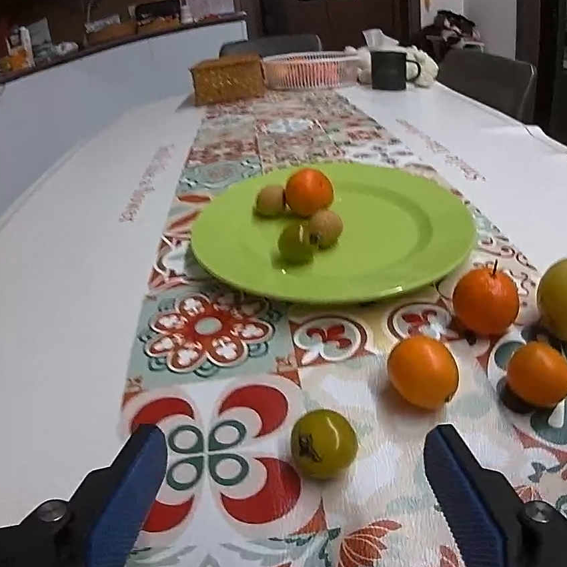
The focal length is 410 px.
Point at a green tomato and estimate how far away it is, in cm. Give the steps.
Pixel: (323, 444)
Opposite edges: (290, 444), (358, 444)
Size in pixels = 358 - 290 = 68 px
Actual size ≈ 2.8 cm
Distance from the camera = focal length × actual size / size in pixels = 410 × 2.8 / 68 = 16.9 cm
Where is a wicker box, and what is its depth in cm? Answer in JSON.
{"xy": [228, 81], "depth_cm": 79.6}
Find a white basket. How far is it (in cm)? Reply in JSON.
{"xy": [310, 71], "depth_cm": 82.0}
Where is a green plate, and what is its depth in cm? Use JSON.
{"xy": [387, 269], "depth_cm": 26.6}
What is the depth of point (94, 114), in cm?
168.1
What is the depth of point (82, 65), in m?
1.504
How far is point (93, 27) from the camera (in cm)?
153.6
